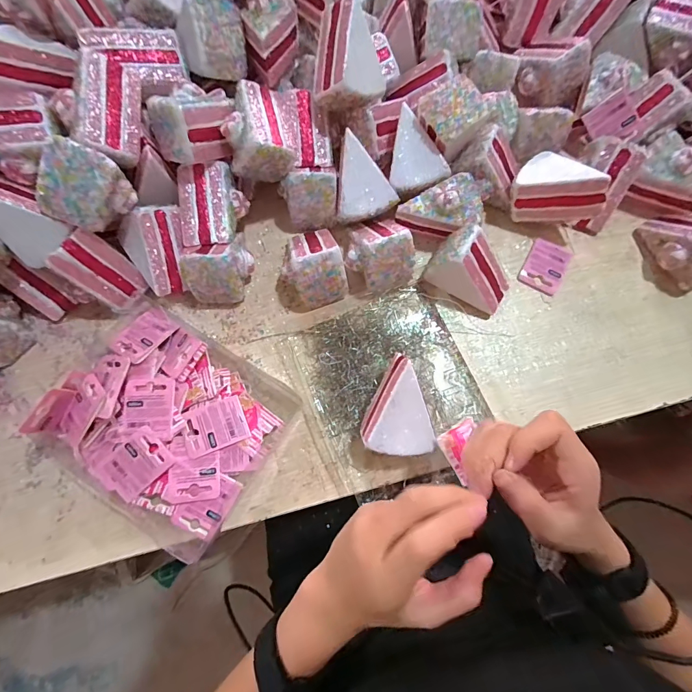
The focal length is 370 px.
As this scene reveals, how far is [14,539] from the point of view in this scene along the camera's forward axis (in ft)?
1.16

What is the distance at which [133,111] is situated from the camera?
13.89 inches

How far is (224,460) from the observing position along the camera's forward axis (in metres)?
0.36

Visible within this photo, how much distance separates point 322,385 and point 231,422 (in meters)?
0.10

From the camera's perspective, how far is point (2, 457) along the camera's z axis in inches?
14.62

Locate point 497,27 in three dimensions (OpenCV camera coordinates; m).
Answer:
(0.200, -0.419, 0.488)

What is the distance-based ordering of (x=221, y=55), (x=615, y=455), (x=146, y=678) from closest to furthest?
(x=221, y=55)
(x=615, y=455)
(x=146, y=678)

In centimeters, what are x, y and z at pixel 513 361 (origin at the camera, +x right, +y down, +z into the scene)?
(18.1, 1.8, 40.0)

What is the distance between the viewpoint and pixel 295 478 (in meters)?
0.37

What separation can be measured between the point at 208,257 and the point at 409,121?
0.25m

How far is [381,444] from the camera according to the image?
0.32 metres

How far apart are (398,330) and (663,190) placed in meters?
0.34

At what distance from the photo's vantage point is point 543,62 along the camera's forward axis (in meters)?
0.43

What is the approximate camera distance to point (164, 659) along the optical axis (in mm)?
931

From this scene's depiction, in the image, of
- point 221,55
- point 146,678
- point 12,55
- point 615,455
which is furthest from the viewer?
point 146,678

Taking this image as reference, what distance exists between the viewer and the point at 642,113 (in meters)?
0.42

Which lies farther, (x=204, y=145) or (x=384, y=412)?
(x=204, y=145)

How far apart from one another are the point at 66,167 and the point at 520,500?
1.416 feet

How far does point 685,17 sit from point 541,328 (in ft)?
1.25

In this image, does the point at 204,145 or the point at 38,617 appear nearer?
the point at 204,145

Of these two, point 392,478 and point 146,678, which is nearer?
point 392,478

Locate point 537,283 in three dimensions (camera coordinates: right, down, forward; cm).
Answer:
(21.8, -7.1, 41.9)

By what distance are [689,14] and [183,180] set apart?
590 mm
